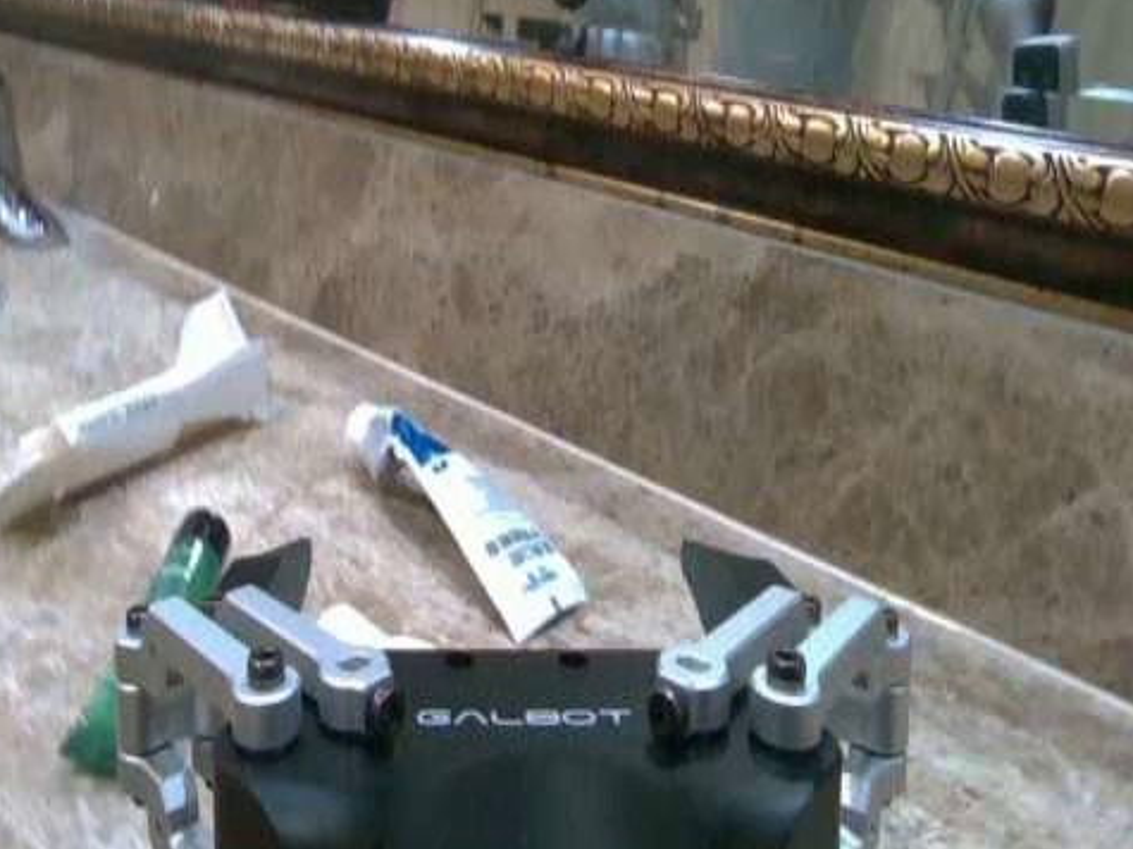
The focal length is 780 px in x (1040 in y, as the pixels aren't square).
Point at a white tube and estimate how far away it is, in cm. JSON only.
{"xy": [533, 583], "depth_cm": 35.6}
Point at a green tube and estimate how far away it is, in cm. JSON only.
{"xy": [189, 571], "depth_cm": 31.9}
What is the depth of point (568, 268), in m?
0.474
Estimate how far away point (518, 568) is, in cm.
35.9
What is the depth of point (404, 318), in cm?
55.5
